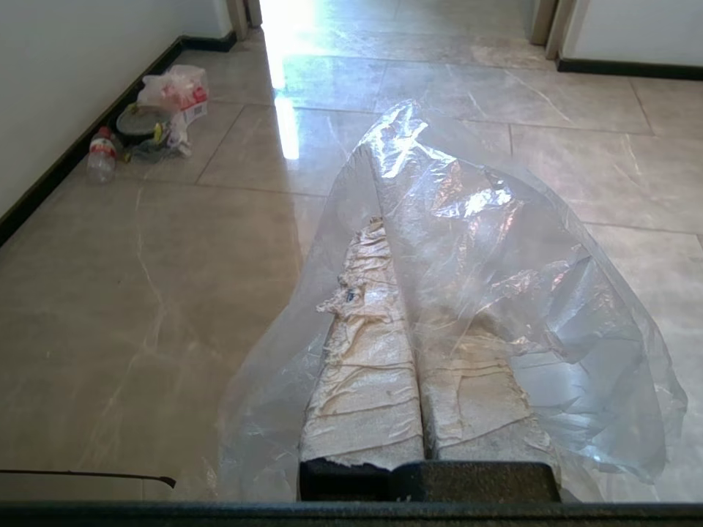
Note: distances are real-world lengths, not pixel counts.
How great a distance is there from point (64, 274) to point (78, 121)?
0.510 meters

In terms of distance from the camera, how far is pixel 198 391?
2.732 feet

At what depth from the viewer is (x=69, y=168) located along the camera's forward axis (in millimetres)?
1277

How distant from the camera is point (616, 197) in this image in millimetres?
1151

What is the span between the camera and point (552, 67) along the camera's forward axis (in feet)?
5.315

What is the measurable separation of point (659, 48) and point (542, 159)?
2.198 ft

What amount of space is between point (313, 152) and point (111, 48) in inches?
27.30

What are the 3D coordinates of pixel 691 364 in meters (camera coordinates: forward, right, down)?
(0.839, 0.617, 0.183)

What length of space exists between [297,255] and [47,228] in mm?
615

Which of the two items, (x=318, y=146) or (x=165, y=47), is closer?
(x=318, y=146)

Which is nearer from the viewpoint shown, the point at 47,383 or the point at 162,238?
the point at 47,383

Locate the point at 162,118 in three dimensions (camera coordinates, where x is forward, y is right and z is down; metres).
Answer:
(1.302, -0.517, -0.396)

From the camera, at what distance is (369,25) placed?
190.7 cm

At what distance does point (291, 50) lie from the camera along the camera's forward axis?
1.759m

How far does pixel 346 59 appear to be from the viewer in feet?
5.552

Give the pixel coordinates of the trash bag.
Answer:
(512, 292)

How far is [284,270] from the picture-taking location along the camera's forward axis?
101.7 centimetres
